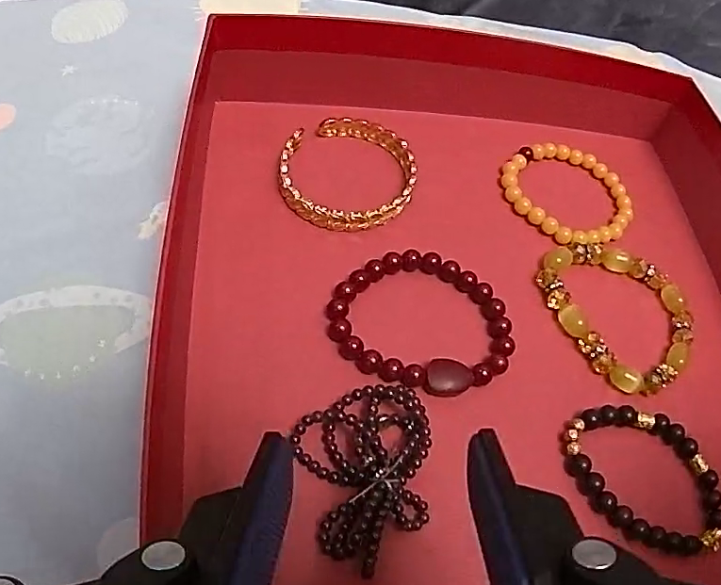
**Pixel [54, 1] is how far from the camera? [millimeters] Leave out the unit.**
290

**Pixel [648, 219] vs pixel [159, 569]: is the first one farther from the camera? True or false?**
True

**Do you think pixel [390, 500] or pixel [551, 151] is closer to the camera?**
pixel [390, 500]

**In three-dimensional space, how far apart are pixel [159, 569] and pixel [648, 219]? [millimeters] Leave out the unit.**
260

